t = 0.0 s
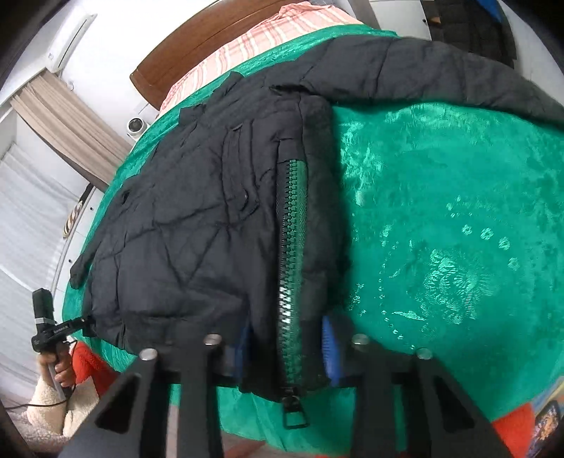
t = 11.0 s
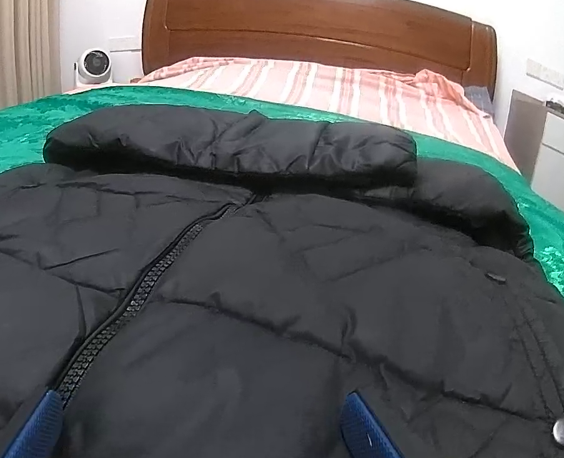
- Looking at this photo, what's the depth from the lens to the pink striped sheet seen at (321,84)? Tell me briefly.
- Somewhere near 149.0 centimetres.
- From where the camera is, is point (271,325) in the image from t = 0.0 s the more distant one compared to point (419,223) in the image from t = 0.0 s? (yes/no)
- No
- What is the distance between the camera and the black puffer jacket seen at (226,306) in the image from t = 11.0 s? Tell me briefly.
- Looks like 15.7 centimetres.
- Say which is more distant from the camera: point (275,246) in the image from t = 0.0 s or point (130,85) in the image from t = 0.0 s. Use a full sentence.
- Point (130,85) in the image from t = 0.0 s lies farther out.
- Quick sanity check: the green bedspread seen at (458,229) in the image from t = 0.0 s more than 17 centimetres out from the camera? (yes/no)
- No
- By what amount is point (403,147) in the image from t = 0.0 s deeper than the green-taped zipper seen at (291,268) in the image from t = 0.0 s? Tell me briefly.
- 4.0 centimetres more distance.
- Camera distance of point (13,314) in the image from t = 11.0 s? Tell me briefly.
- Its depth is about 13.2 centimetres.
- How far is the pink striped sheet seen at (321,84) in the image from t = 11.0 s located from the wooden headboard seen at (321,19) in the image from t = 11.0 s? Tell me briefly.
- The distance is about 47.5 centimetres.
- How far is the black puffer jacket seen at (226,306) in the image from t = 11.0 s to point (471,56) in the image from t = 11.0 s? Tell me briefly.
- My estimate is 194.3 centimetres.
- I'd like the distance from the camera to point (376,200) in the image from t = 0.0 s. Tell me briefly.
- Roughly 15.5 centimetres.
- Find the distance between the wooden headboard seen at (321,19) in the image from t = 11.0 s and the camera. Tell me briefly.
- I'd say 167.3 centimetres.
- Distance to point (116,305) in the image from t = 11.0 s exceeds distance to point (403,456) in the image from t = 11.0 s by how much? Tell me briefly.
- The gap is 7.1 centimetres.
